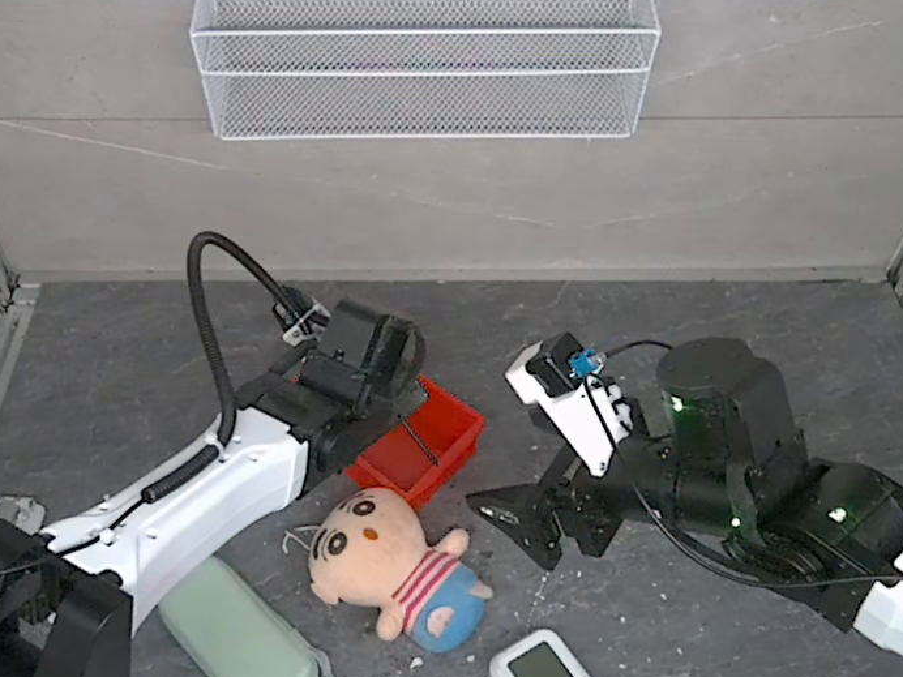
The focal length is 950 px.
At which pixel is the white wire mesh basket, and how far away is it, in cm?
(538, 61), 90.4 cm
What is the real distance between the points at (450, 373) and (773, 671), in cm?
46.7
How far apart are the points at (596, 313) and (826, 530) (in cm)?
70.1
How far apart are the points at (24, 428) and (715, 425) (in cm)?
82.6
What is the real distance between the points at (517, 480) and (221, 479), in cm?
53.0
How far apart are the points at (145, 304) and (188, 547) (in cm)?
72.5
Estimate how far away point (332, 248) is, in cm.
123.3
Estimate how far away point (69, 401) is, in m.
1.116
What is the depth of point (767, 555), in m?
0.531
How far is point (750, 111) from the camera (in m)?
1.087
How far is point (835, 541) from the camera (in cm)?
51.2
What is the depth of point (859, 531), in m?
0.517
